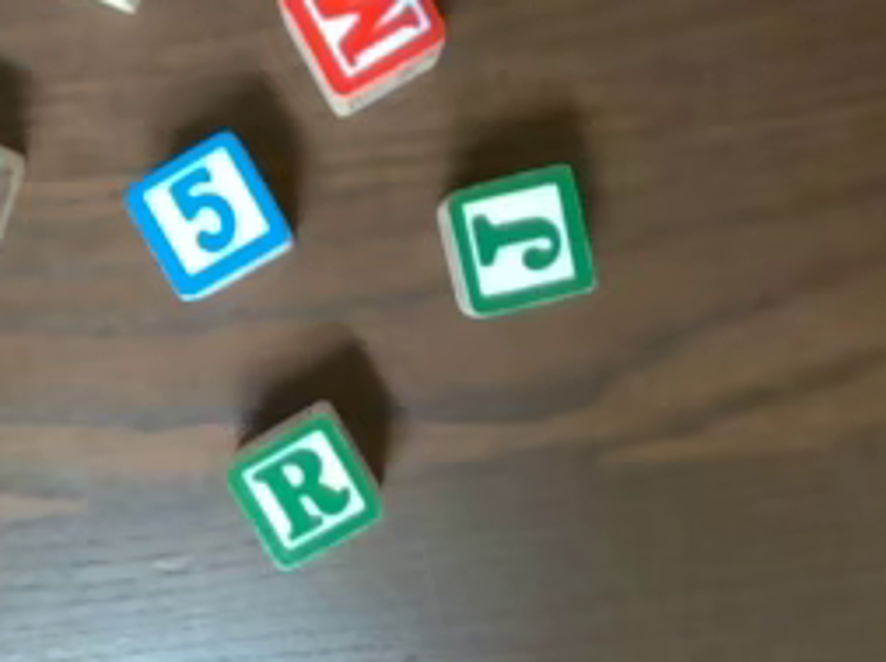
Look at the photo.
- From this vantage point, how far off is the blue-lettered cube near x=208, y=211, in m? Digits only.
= 0.269
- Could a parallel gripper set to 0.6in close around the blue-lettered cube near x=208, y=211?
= no
